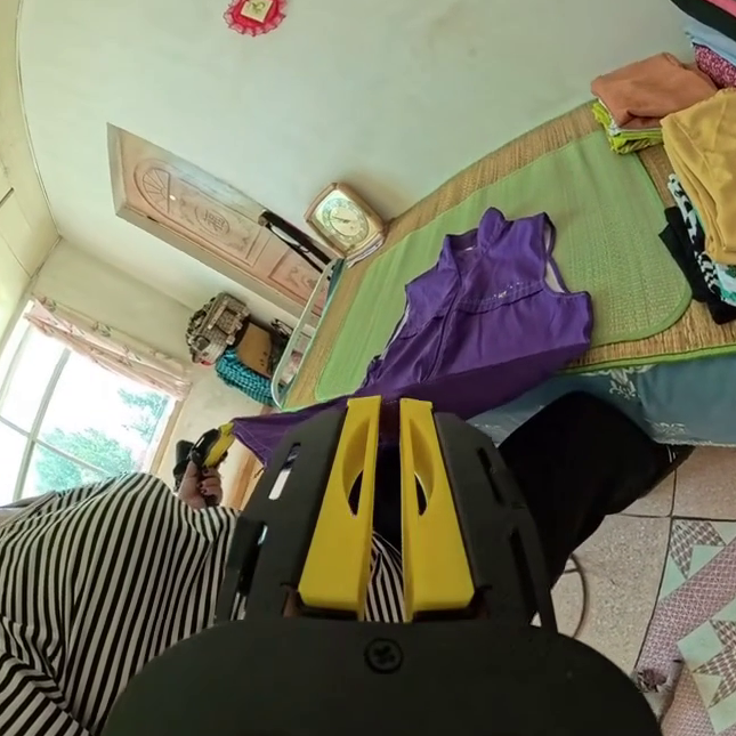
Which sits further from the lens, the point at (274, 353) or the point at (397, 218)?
the point at (274, 353)
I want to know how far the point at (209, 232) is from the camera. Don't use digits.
seven feet
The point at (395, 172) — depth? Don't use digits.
four feet
